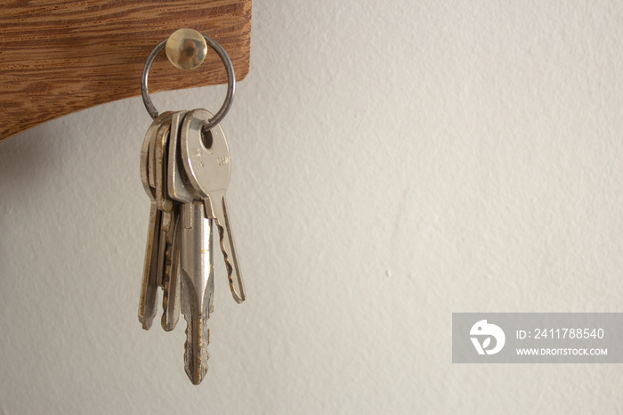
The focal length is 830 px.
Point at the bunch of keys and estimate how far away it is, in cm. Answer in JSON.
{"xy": [187, 216], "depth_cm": 22.3}
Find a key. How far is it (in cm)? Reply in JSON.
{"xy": [152, 233], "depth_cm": 22.5}
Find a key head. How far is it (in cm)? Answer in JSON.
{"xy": [205, 155], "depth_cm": 22.1}
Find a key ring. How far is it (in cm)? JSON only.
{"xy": [229, 82], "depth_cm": 22.1}
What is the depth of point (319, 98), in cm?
29.7
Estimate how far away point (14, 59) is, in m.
0.220
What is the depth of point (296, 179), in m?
0.297
